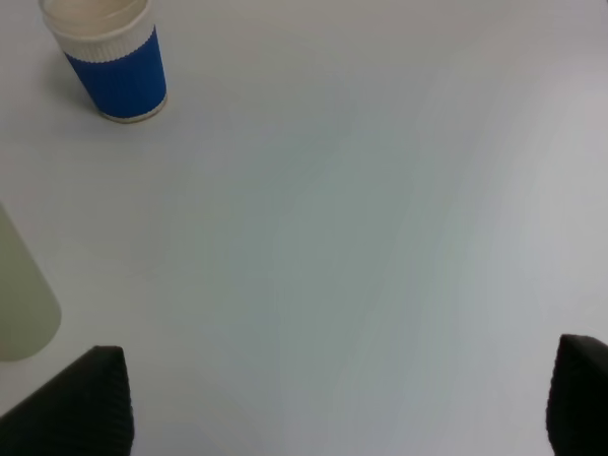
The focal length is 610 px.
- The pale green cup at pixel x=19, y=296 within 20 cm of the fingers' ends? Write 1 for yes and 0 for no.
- 0
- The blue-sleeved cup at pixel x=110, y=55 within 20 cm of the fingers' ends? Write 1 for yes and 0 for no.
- 0
